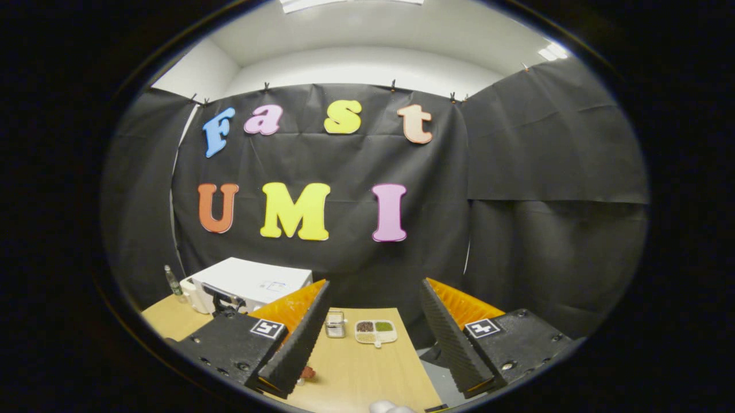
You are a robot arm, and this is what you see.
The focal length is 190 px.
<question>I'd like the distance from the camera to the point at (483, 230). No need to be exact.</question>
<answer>It's about 75 cm away.</answer>
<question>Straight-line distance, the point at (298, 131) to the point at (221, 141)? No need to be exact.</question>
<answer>It comes to 51 cm.</answer>
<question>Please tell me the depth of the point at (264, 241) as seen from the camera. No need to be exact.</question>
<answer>I'd estimate 82 cm.</answer>
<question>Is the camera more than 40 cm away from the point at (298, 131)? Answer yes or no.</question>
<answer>yes</answer>
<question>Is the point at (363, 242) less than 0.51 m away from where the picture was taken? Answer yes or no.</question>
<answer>no</answer>
